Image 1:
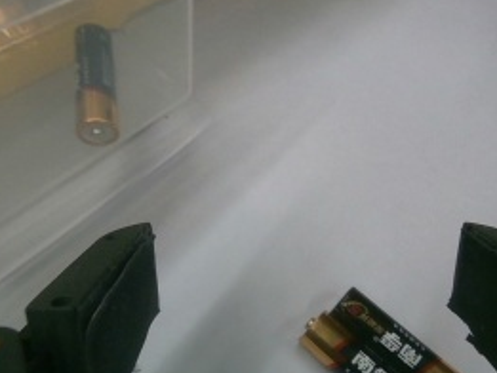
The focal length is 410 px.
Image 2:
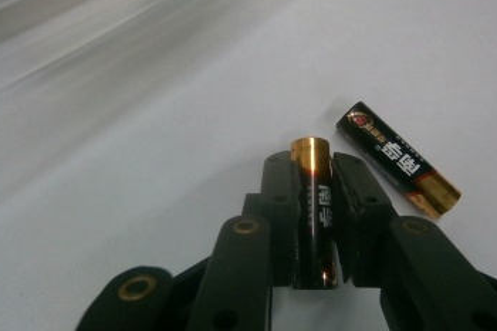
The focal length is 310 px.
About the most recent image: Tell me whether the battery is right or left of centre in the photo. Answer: right
